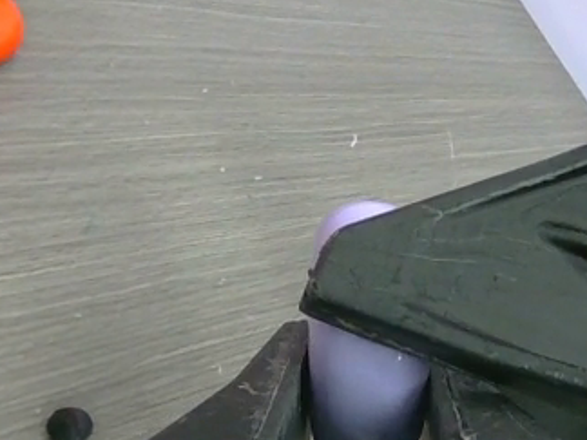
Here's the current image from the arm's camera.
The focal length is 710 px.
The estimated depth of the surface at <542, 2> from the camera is seven hundred fifty-two millimetres.
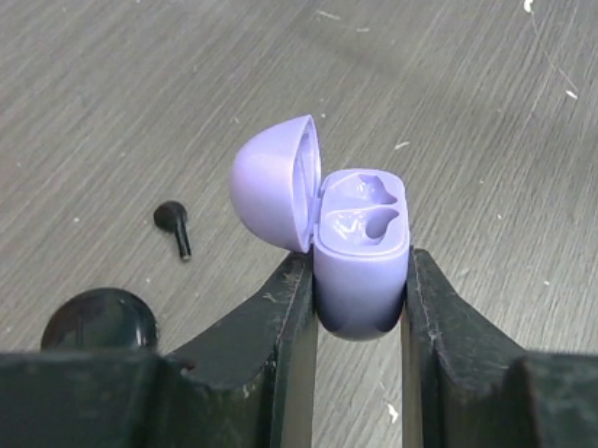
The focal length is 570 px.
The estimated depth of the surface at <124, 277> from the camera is two hundred ninety-four millimetres.
